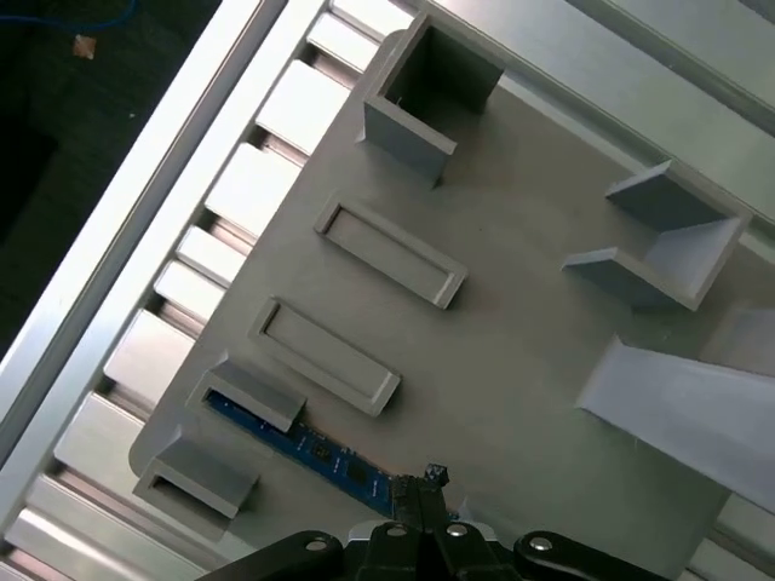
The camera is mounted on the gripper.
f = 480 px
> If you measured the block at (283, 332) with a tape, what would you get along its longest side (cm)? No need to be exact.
About 6 cm, I think.
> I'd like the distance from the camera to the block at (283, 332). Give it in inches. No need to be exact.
Its depth is about 7 in.
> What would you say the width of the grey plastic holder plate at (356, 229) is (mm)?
I'd say 17 mm.
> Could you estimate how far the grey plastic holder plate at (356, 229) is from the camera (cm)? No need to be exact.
It's 18 cm away.
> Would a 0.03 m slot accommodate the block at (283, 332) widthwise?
Yes
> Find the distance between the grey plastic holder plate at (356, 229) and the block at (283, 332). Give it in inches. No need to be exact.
I get 2 in.
